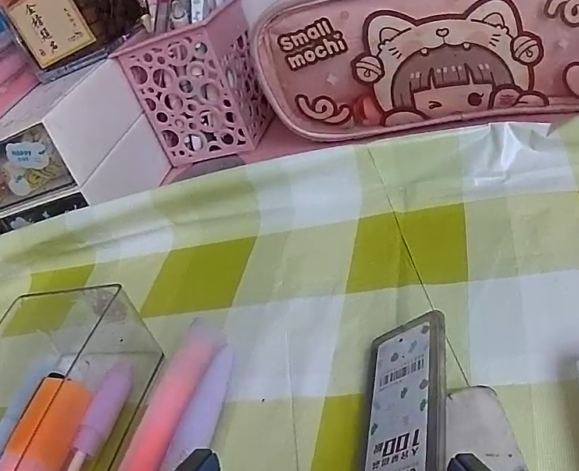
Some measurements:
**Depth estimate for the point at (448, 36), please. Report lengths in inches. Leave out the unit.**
11.7

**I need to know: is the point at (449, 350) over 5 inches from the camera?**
Yep

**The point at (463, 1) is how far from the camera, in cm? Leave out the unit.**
28.5

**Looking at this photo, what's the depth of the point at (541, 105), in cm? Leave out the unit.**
31.0

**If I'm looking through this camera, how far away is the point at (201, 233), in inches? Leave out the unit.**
12.8

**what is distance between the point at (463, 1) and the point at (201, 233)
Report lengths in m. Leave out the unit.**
0.192

